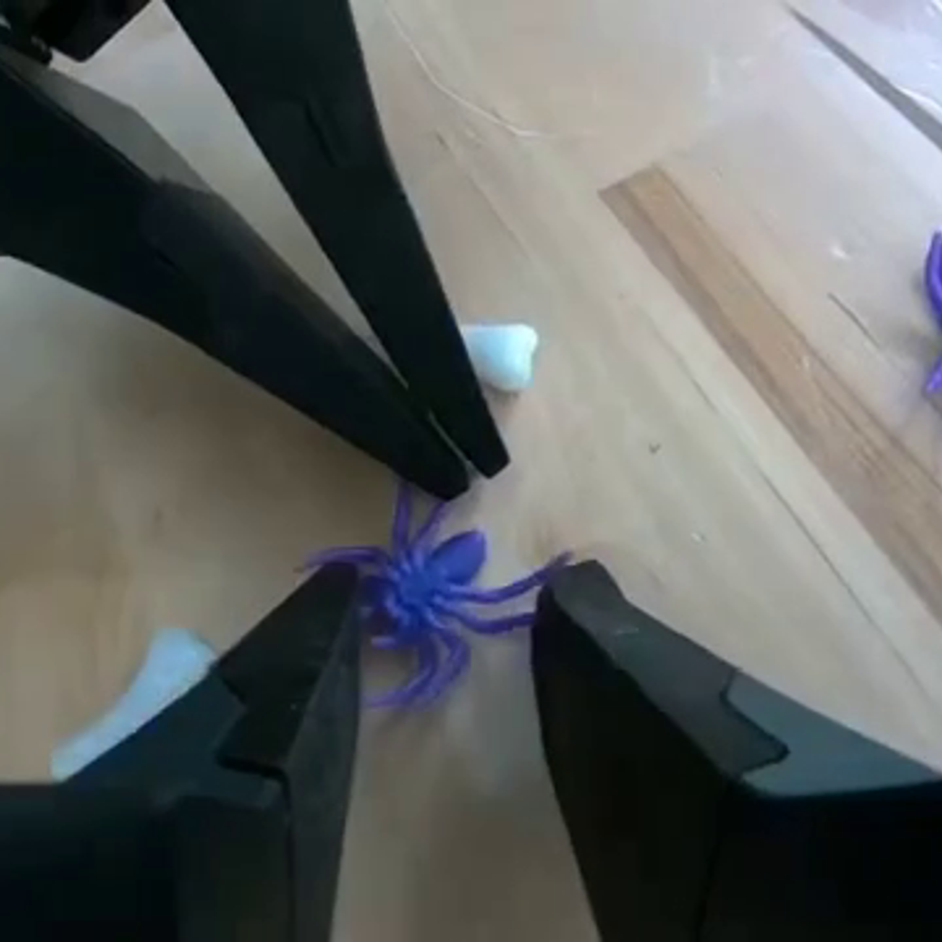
Q1. Looking at this frame, how far are the fingertips from the spiky purple spider at [419, 571]? Measure in inches.
A1. About 0.3 inches.

